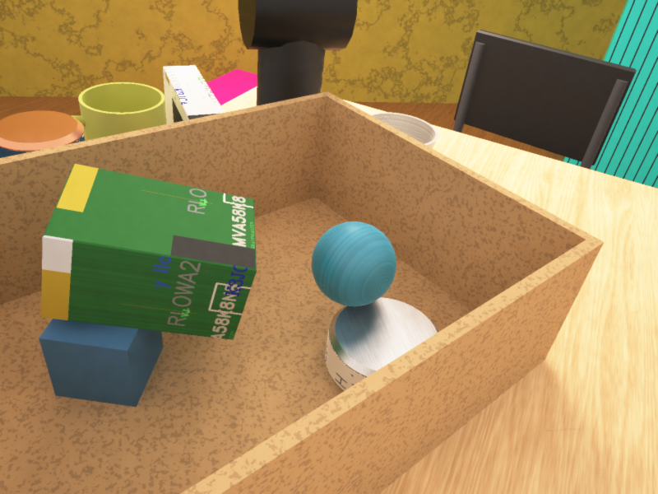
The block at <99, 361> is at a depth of 34.3 cm.
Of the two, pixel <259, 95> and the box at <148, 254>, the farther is pixel <259, 95>.
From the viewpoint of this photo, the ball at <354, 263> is 38.1 cm away.
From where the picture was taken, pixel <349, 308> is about 41.8 cm away.
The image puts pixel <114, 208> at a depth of 33.1 cm.
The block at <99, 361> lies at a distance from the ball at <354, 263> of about 17.6 cm.
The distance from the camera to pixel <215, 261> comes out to 32.4 cm.
